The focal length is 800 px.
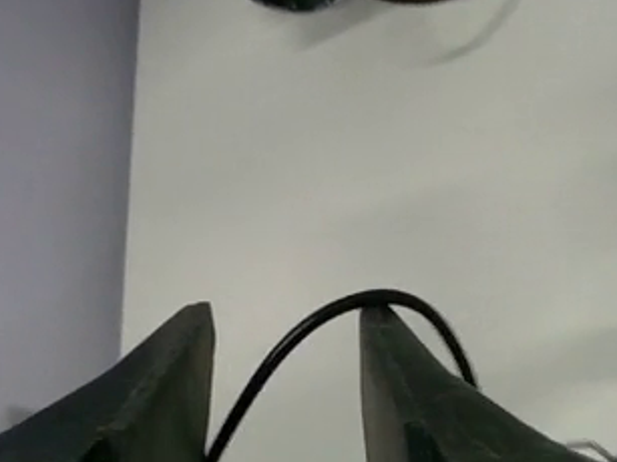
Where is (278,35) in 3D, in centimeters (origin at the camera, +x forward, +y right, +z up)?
(57.2, -2.2, 14.2)

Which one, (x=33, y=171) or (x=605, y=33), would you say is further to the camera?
(x=33, y=171)

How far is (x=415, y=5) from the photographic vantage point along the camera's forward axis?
437mm

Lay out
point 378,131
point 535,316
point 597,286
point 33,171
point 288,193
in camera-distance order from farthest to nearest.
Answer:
point 33,171 > point 288,193 > point 378,131 > point 535,316 > point 597,286

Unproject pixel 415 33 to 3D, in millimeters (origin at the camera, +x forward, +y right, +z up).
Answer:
(453, 61, 113)

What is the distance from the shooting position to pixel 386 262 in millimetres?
449

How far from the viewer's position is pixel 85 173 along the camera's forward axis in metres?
0.817

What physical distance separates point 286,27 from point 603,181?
0.294 meters

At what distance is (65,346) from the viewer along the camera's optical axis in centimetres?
77.7

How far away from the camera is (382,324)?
0.424ft

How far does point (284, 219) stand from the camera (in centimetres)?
53.9

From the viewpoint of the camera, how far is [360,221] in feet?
1.547

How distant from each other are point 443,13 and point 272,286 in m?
0.213

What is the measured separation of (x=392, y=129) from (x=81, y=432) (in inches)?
15.21

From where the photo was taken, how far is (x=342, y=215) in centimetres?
48.7

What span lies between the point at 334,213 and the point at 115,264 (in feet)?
1.294

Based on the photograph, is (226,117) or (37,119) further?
(37,119)

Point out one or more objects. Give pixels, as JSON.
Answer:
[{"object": "thin dark cable", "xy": [296, 332]}]
